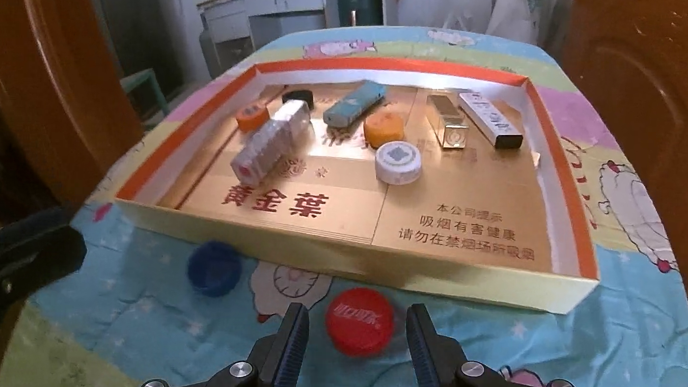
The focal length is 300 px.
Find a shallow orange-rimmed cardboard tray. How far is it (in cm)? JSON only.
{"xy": [486, 227], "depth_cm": 16.3}
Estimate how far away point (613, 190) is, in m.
0.178
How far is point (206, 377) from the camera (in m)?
0.121
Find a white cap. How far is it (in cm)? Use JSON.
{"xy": [399, 161], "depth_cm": 18.2}
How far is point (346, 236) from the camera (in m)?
0.167
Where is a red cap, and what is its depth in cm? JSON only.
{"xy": [358, 320], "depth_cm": 12.4}
